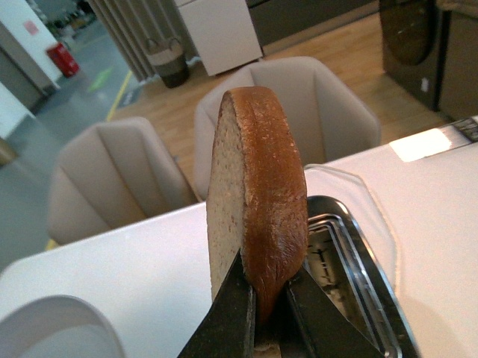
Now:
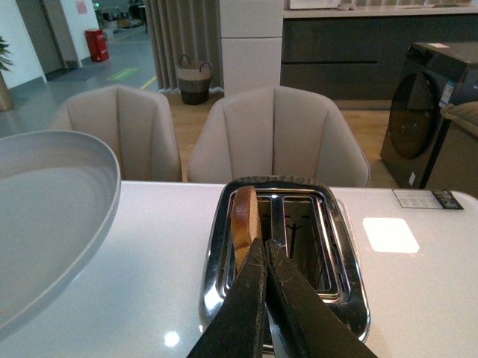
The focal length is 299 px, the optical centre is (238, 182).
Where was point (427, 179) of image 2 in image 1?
[442, 81]
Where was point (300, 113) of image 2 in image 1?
[286, 85]
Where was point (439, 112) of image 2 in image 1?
[435, 5]
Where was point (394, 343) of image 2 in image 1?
[455, 325]
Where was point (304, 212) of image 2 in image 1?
[324, 238]
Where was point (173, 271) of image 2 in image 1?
hidden
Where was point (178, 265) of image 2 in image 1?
hidden
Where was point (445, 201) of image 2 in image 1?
[470, 133]
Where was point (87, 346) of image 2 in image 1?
out of view
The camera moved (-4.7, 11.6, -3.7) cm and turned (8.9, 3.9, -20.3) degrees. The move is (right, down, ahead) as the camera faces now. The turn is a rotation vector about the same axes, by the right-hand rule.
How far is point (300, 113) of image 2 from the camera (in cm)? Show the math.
Match in image 1: (286, 85)
Lens distortion: small
With the camera's turn undone = (286, 85) rotated by (-8.9, -3.9, 20.3) degrees = (286, 152)
Parallax in y = 152 − 113 = 39 px
Pixels from centre = 152 − 182 = -30 px
Depth = (focal length × move down − pixels from centre × move ahead) / parallax = (299 × 11.6 − (-30) × (-3.7)) / 39 = (3468.4 − 111) / 39 = 3357.4 / 39 = 86.1 cm
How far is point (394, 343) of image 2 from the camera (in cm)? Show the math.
Match in image 1: (455, 325)
Lens distortion: small
With the camera's turn undone = (455, 325) rotated by (-8.9, -3.9, 20.3) degrees = (373, 449)
Parallax in y = 449 − 343 = 106 px
Pixels from centre = 449 − 182 = 267 px
Depth = (focal length × move down − pixels from centre × move ahead) / parallax = (299 × 11.6 − 267 × (-3.7)) / 106 = (3468.4 − (-987.9)) / 106 = 4456.3 / 106 = 42.0 cm
